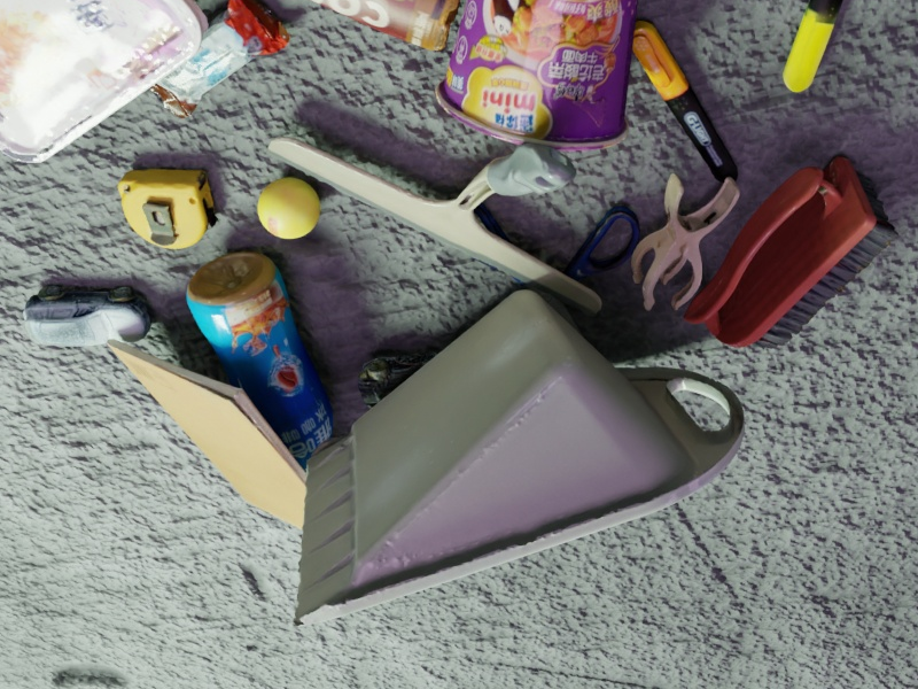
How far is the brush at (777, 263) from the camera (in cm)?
67.5
